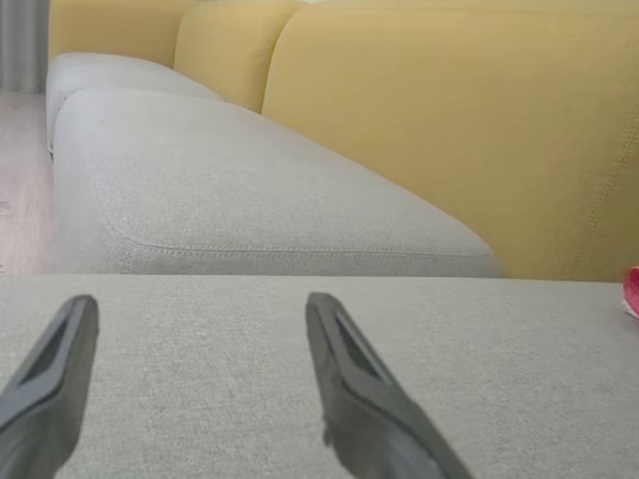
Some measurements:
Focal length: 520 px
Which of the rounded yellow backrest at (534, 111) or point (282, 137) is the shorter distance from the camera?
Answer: the rounded yellow backrest at (534, 111)
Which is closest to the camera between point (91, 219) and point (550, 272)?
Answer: point (91, 219)
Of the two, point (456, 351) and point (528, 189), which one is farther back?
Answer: point (528, 189)
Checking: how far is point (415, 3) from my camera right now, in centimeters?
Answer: 114.2cm
